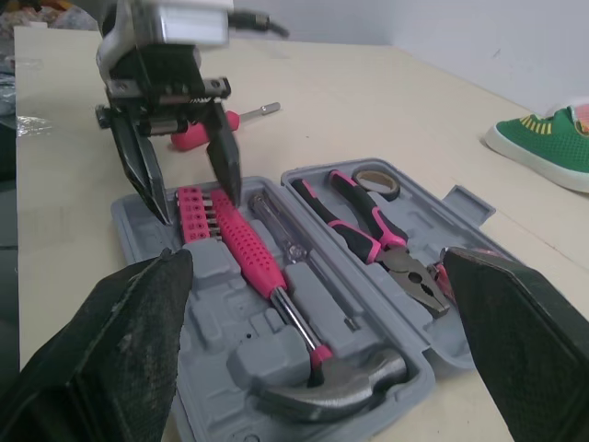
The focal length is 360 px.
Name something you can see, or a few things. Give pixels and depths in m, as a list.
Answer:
- matt grey plastic tool case (216, 318): 0.189 m
- hammer (247, 251): 0.223 m

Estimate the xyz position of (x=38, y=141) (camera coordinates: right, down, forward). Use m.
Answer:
(-0.228, -0.073, 0.319)

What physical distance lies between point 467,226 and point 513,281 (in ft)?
0.738

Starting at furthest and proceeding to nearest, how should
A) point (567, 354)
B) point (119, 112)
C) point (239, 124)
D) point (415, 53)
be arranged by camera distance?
1. point (415, 53)
2. point (239, 124)
3. point (119, 112)
4. point (567, 354)

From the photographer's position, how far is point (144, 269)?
77 mm

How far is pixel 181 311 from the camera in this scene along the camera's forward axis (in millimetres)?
91

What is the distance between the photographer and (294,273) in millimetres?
214

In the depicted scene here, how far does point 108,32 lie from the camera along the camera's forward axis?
21.3 centimetres

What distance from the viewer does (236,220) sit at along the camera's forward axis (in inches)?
9.66

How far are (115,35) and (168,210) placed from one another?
0.108m

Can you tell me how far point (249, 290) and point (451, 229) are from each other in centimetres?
16.5

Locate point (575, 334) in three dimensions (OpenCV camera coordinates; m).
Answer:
(0.045, 0.018, 0.058)

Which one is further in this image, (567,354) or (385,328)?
(385,328)

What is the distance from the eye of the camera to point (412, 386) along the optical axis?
0.166 meters

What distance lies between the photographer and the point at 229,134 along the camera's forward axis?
24.3 centimetres

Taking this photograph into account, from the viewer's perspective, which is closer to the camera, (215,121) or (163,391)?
(163,391)

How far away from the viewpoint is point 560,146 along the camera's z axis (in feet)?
1.421

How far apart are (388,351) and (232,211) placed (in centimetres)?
13.6
